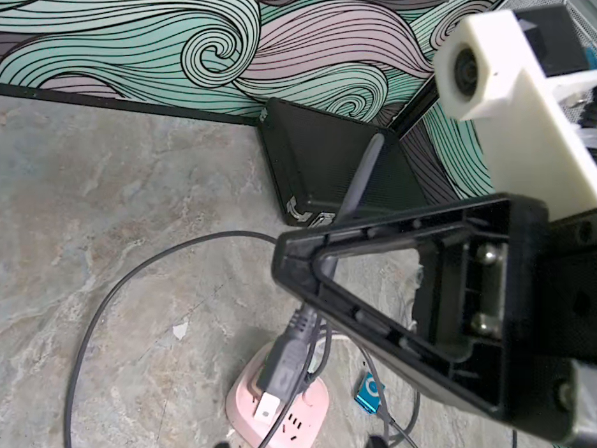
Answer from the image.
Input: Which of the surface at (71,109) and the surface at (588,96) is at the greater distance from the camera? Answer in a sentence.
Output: Given the surface at (71,109) and the surface at (588,96), the farther one from the lens is the surface at (71,109).
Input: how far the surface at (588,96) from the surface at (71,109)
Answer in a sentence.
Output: The surface at (588,96) and the surface at (71,109) are 57.0 centimeters apart.
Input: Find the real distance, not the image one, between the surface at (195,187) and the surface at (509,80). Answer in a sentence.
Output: The straight-line distance between the surface at (195,187) and the surface at (509,80) is 48.6 centimeters.
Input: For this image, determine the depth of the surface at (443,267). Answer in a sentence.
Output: Relative to the camera, the surface at (443,267) sits at a depth of 15.5 centimeters.
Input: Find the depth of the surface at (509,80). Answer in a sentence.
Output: From the lens, the surface at (509,80) is about 16.3 centimeters away.
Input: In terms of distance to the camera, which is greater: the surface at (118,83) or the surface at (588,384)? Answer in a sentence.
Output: Of the two, the surface at (118,83) and the surface at (588,384), the farther is the surface at (118,83).
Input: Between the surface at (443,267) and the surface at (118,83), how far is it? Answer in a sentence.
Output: The distance separating the surface at (118,83) and the surface at (443,267) is roughly 59.2 centimeters.
